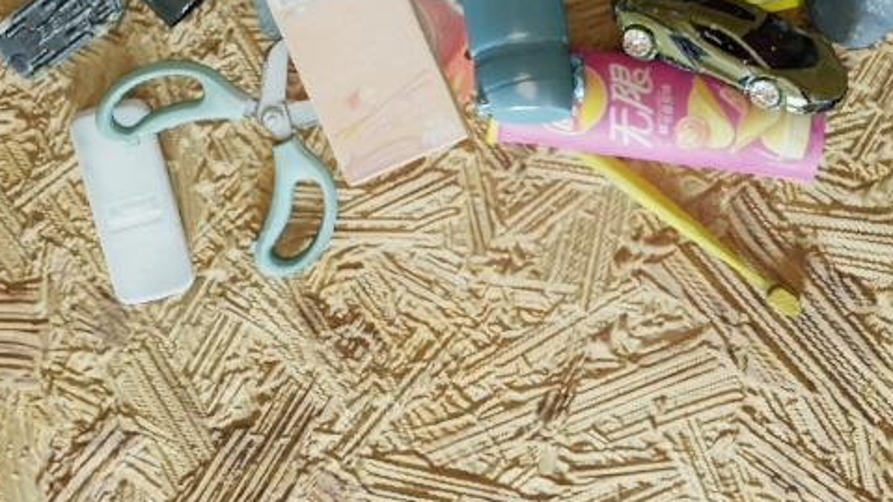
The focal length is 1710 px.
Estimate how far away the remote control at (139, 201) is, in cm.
115.2
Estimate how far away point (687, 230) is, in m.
1.128
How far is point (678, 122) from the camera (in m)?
1.067
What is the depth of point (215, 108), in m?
1.120
